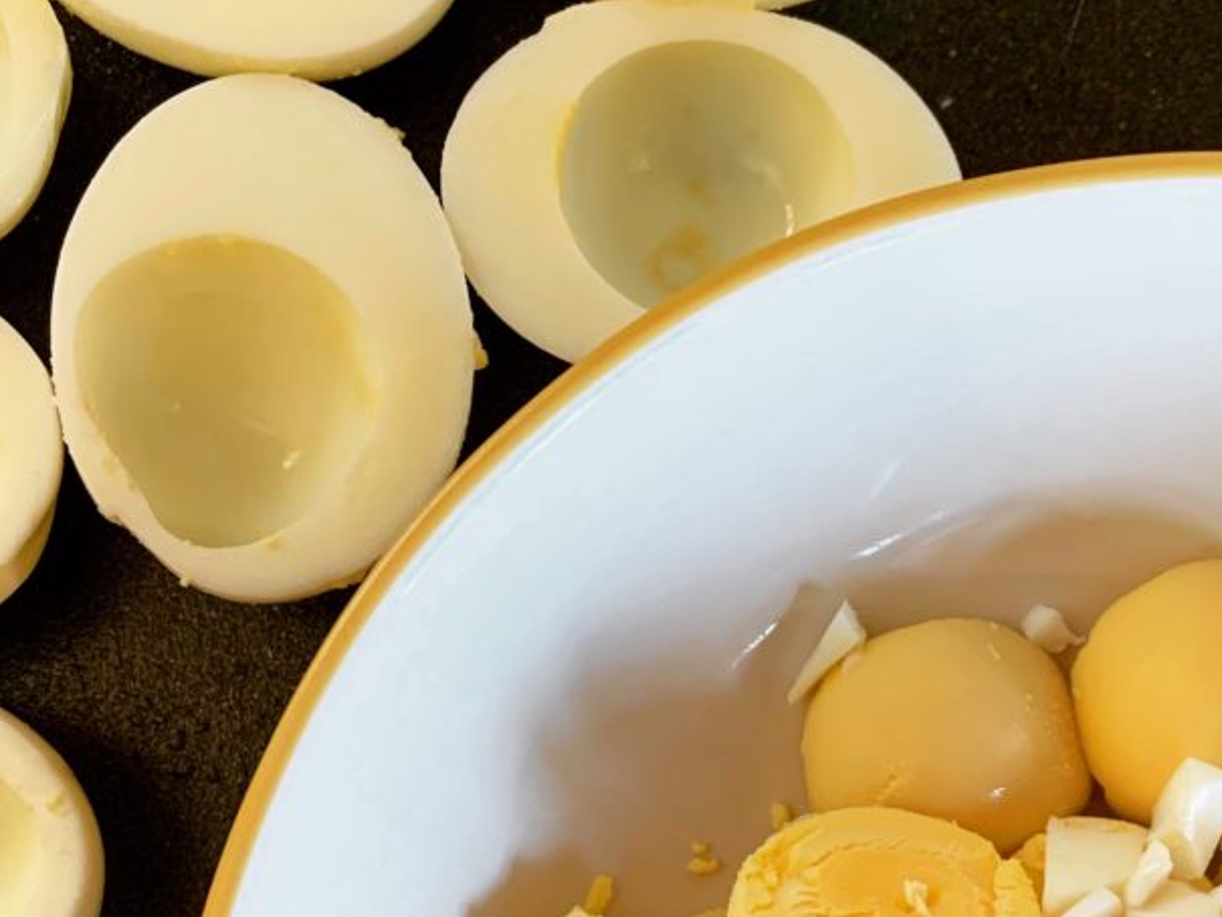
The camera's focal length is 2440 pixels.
> What's the depth to the hollowed egg white half at <263, 338>? Roughly is fine.
About 28 centimetres.
> What's the depth to pixel <1037, 659>? Roughly is fine.
About 26 centimetres.
> What's the depth to pixel <13, 334>? Roughly is fine.
About 28 centimetres.
